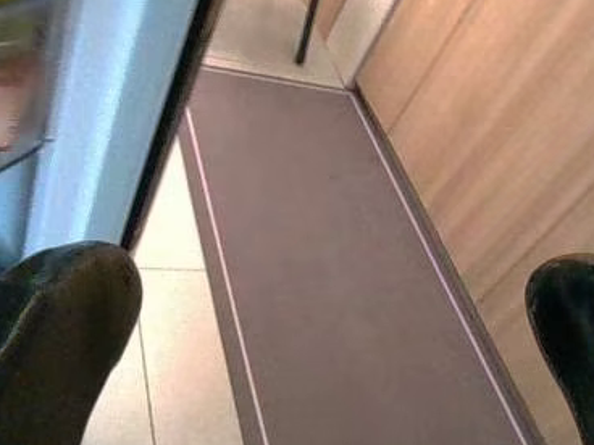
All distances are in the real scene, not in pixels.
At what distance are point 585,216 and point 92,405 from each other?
50.88 inches

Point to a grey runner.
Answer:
(328, 352)

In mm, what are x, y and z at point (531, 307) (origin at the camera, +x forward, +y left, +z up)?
(105, -37, -13)

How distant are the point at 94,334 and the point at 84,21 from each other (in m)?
0.30

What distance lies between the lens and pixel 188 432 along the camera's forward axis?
101.9 cm

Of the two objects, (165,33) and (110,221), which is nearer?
(165,33)

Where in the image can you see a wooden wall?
[568, 60]

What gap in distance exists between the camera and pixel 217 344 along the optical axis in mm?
1157

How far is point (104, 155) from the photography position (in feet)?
1.42

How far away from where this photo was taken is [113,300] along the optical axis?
9.7 centimetres

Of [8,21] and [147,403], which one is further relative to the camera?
[147,403]

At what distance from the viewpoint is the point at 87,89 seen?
0.38 m

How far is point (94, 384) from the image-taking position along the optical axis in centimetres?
9.0

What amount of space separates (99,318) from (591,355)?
0.07 m

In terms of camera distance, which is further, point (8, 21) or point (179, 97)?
point (179, 97)

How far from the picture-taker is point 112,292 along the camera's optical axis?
97 millimetres

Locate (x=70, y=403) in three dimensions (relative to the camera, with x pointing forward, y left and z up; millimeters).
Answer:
(81, 28, -23)

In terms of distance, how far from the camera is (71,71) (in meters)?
0.37

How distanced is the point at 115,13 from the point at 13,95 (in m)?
0.07
